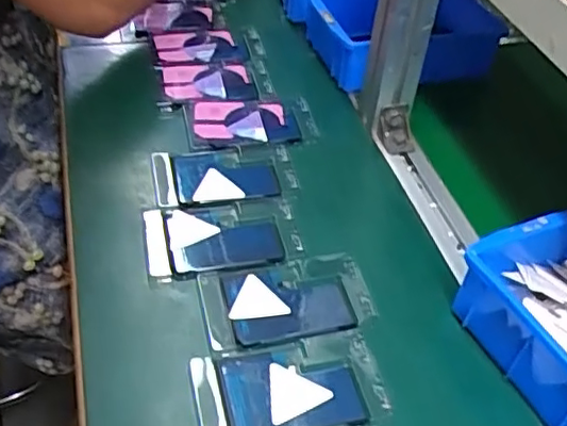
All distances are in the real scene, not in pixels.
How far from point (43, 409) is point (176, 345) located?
738 millimetres

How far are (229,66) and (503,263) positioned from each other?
0.353 meters

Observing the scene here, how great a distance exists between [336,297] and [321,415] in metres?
0.095

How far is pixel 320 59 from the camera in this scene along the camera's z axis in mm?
704

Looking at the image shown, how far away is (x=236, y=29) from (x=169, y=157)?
0.207 m

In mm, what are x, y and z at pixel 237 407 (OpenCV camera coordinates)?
(-29, 125, 419)

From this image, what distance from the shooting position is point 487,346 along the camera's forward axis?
0.458m

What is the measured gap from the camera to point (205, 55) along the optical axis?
0.691 metres

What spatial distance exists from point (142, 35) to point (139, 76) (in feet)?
0.248

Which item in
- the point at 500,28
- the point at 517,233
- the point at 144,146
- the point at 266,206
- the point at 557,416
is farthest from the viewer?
the point at 500,28

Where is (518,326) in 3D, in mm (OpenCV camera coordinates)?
(157, 76, 435)

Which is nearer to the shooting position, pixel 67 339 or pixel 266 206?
pixel 266 206

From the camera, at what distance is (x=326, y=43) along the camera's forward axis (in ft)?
2.276

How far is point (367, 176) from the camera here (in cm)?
59.5

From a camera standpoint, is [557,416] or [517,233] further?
[517,233]

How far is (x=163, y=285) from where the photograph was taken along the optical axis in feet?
1.624

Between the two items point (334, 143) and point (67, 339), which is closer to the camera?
point (334, 143)

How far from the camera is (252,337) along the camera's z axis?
45.9 centimetres

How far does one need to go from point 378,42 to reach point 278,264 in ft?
0.780

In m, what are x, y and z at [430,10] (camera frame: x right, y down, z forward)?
(0.127, -0.175, 0.562)

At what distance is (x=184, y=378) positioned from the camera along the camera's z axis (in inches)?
17.01

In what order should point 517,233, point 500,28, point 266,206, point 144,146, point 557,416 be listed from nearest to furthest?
1. point 557,416
2. point 517,233
3. point 266,206
4. point 144,146
5. point 500,28

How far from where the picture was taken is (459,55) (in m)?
0.701
